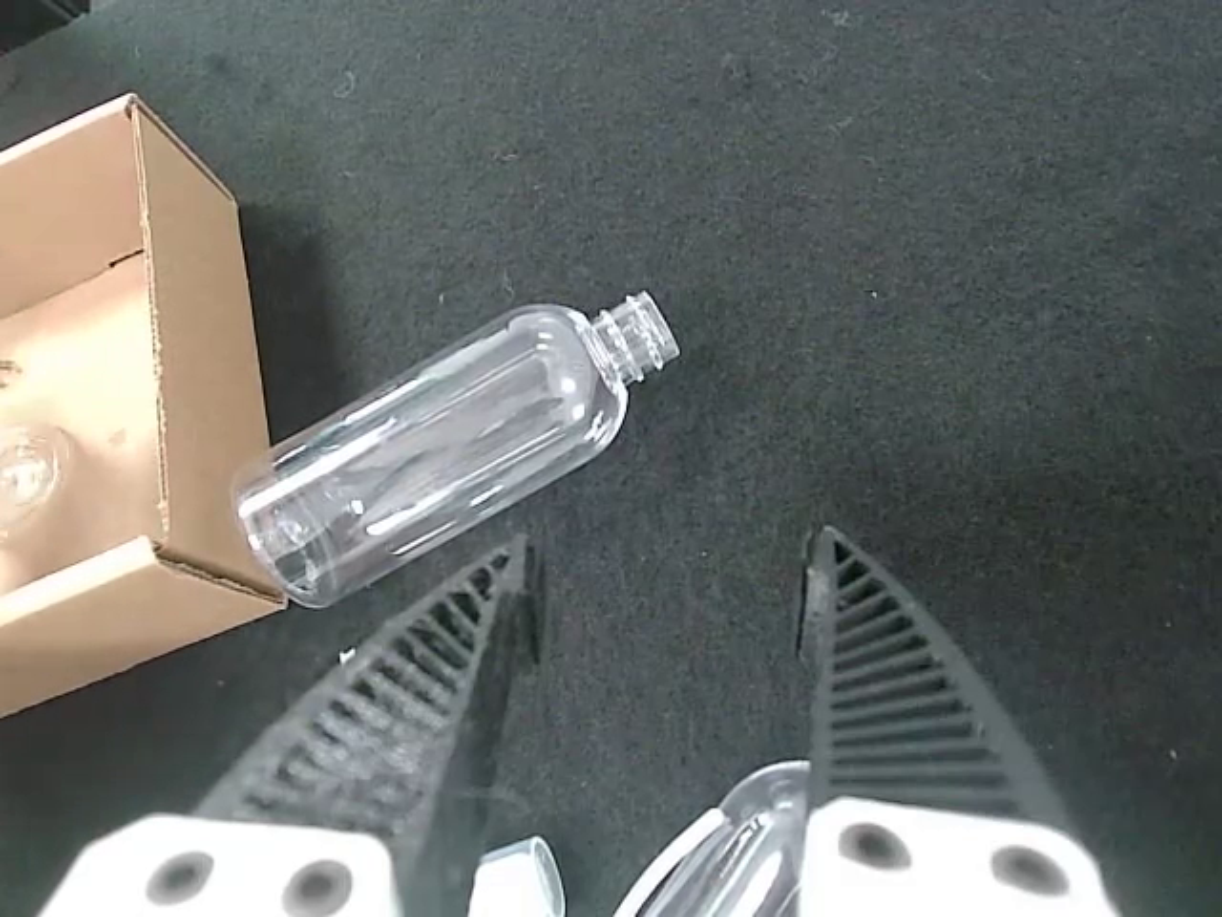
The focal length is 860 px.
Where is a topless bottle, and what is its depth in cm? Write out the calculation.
Pixel: (449, 449)
Edge pixels: (257, 555), (663, 319)
Apparent size = √((663 − 257)² + (555 − 319)²) = 470 px
Actual size ≈ 11.0 cm
Distance from the camera = focal length × actual size ÷ apparent size = 860 × 11.0 ÷ 470 = 20.1 cm
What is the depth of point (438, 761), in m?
0.090
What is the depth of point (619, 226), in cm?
25.9
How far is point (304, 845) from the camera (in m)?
0.077
